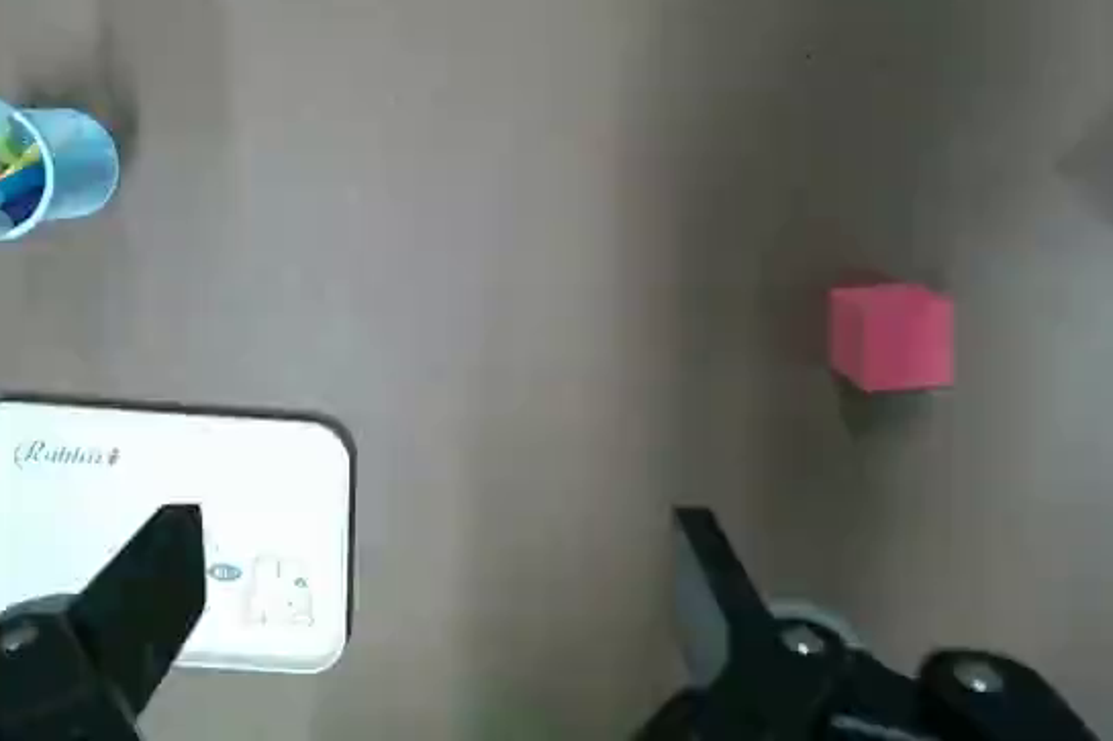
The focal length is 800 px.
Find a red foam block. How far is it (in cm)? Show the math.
Location: (891, 331)
Edge pixels: (891, 284), (891, 390)
Span in the image = 390 − 284 = 106 px
Actual span ≈ 7.8 cm
Depth = focal length × actual span ÷ span in the image = 800 × 7.8 ÷ 106 = 58.9 cm
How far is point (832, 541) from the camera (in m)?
0.63
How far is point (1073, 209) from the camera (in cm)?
58.0
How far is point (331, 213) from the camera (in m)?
0.59
